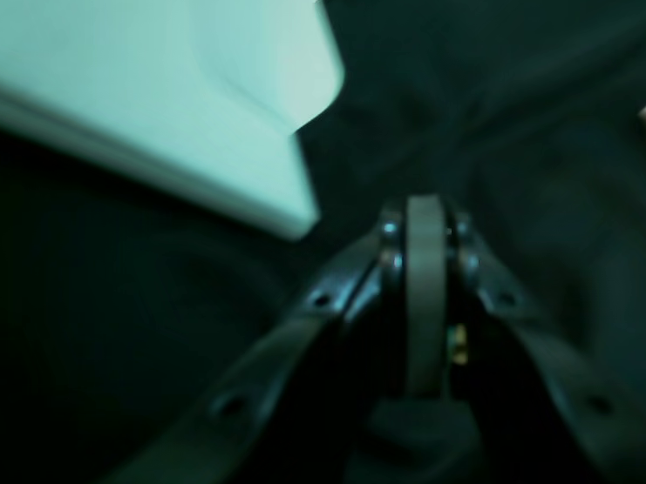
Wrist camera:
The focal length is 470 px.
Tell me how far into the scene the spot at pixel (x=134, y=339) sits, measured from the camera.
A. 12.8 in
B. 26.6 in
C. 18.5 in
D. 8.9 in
A.
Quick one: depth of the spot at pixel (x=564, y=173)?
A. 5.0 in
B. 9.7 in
B.
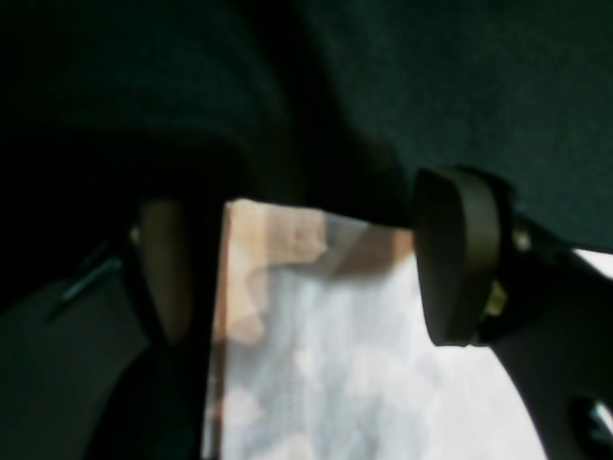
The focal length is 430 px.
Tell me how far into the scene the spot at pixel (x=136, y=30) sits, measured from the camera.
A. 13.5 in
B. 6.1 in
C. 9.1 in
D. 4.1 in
D.
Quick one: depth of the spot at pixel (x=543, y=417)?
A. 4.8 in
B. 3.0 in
B.
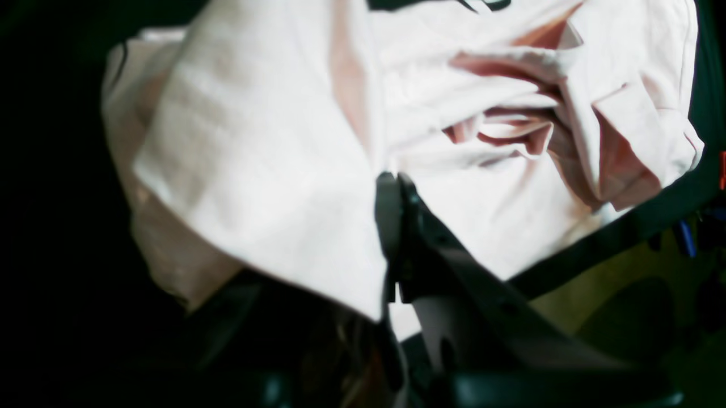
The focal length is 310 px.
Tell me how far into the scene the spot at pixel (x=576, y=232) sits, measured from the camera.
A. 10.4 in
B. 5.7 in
A.
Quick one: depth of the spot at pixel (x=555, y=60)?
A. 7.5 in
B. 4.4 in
A.
